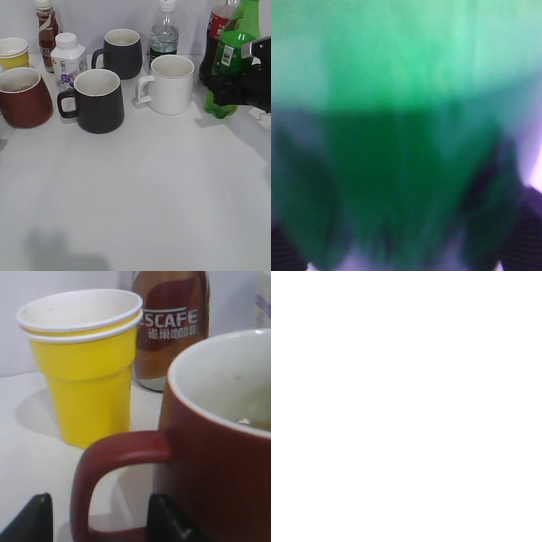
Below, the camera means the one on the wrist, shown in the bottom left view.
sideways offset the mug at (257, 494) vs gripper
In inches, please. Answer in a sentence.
Compared with the fingertips, the mug at (257, 494) sits off to the side by 1.5 in right.
